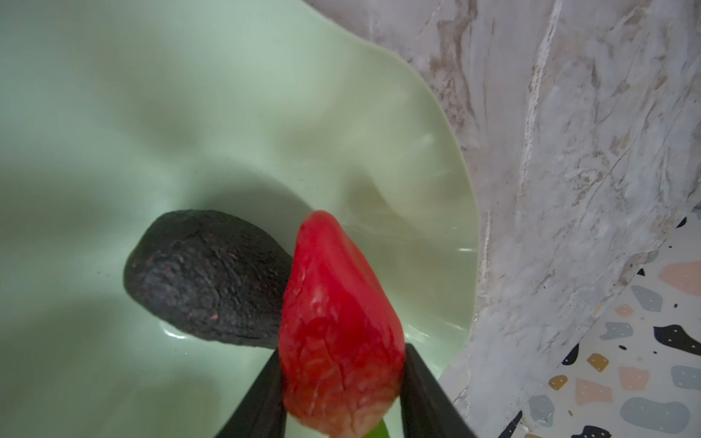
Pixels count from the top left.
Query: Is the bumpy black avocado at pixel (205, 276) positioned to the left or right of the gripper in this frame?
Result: left
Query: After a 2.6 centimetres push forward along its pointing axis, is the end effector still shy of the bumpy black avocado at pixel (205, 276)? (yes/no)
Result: no
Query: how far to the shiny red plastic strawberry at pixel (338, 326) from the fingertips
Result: 3 centimetres
